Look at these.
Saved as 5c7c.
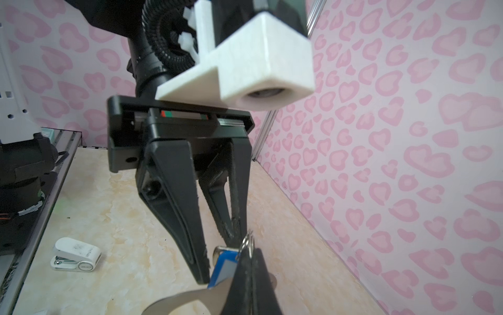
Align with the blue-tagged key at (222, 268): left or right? Left.
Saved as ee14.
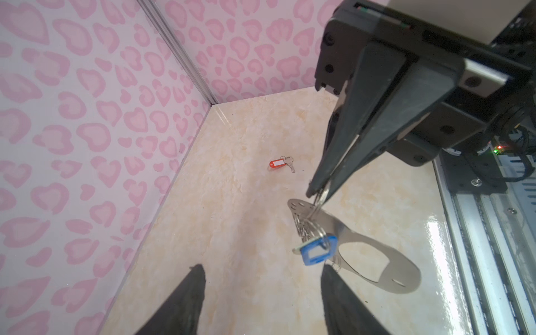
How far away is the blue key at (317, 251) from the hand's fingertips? 39 mm.
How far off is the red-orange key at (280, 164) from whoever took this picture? 507 mm.
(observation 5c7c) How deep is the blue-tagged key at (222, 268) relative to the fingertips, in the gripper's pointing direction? 10 mm.
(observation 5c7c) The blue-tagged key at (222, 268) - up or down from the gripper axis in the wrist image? Down.
